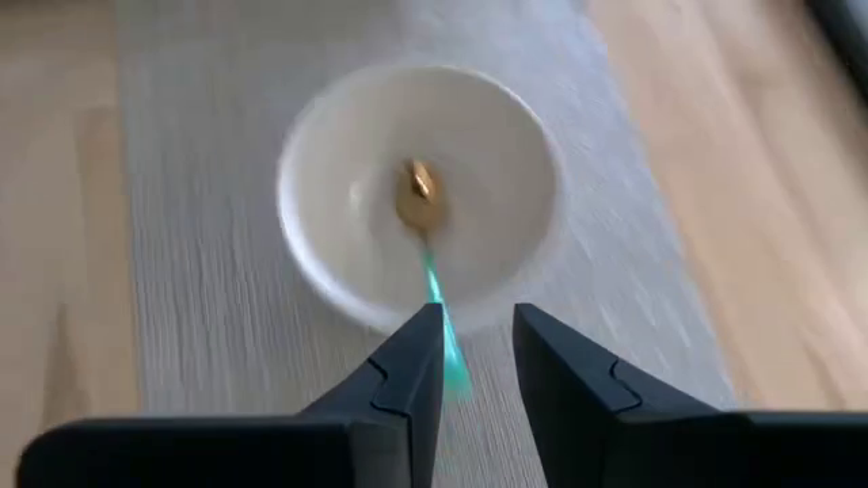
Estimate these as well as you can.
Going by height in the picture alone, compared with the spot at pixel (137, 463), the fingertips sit higher.
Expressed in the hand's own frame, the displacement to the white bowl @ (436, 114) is 1 cm to the left, 4 cm up and 19 cm forward.
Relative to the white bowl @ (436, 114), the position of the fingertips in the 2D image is lower.
